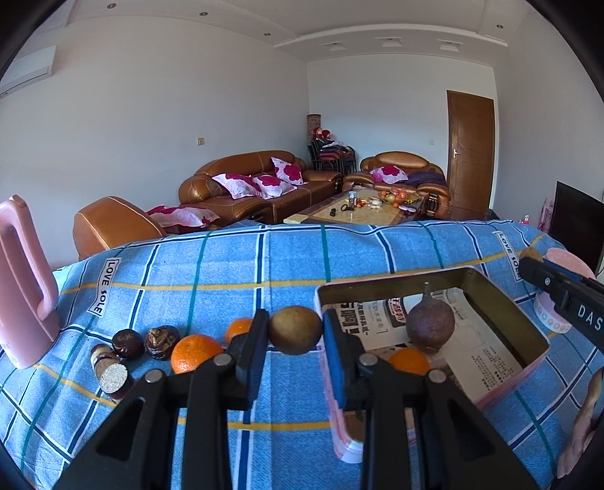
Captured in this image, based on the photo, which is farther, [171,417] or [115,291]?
[115,291]

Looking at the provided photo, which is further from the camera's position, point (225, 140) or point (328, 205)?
point (225, 140)

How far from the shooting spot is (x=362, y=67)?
9.828 feet

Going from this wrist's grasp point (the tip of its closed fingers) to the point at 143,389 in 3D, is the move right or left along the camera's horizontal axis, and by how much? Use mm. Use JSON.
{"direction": "left", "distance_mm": 52}

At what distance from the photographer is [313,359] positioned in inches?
7.58

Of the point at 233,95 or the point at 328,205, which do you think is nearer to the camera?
the point at 328,205

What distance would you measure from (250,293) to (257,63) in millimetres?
3761

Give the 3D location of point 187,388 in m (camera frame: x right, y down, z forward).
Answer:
(-0.039, 0.047, 0.067)

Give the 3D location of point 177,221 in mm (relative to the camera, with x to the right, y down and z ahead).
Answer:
(-683, -214, 1214)

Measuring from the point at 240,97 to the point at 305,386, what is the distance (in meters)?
3.347

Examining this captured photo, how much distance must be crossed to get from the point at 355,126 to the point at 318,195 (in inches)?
78.58

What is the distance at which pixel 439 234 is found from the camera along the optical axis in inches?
11.26

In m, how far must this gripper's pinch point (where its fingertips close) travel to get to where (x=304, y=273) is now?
0.135

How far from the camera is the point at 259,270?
10.57 inches

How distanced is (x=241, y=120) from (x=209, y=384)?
3.266 meters

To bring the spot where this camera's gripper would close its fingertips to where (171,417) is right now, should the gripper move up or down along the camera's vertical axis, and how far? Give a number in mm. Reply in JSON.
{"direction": "down", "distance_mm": 21}

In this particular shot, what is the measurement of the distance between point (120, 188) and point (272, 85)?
2.775 meters

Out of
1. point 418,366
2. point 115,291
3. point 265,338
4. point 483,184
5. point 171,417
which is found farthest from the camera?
point 483,184

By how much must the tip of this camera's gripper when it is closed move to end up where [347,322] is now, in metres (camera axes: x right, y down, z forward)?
(0.052, 0.030, 0.091)

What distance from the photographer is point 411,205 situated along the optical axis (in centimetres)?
167.6

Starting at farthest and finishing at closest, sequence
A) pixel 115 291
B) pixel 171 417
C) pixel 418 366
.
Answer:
pixel 115 291 → pixel 418 366 → pixel 171 417

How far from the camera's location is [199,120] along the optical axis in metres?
2.144

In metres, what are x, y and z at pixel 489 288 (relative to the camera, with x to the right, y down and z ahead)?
(0.217, 0.034, 0.189)

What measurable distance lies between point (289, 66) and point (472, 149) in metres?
3.503

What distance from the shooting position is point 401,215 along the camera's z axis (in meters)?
1.531

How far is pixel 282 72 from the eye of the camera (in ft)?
9.823

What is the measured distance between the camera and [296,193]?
2.486 m
